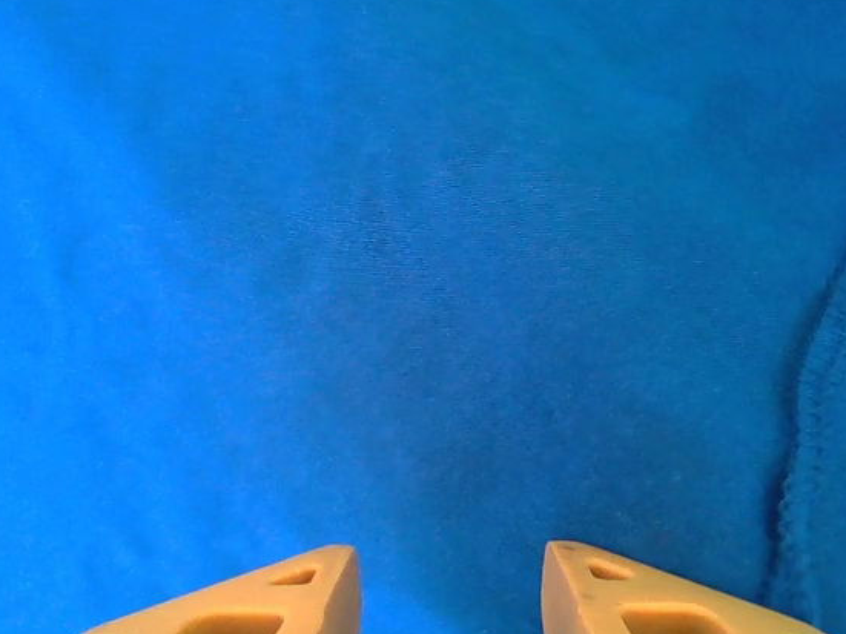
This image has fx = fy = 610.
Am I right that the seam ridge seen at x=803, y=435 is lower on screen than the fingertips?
No.
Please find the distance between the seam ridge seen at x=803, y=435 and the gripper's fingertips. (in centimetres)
~6.0cm.
